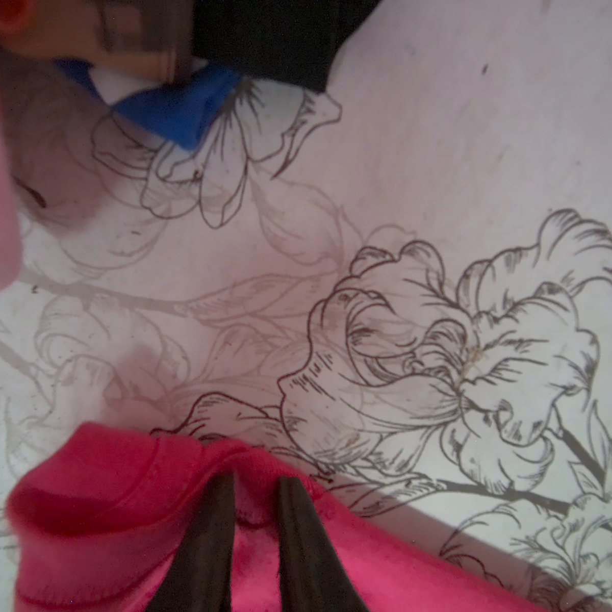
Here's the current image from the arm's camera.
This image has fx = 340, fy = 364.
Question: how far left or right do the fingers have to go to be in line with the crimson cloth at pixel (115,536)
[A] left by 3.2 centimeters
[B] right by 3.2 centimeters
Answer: A

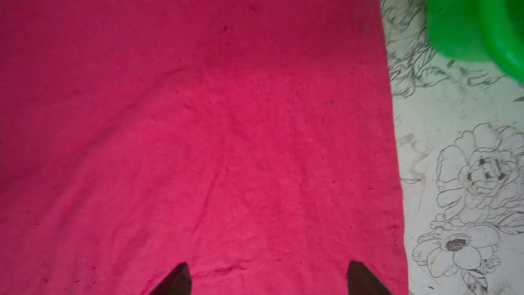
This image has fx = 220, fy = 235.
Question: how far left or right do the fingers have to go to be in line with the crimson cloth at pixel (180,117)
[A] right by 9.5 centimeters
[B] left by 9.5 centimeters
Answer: B

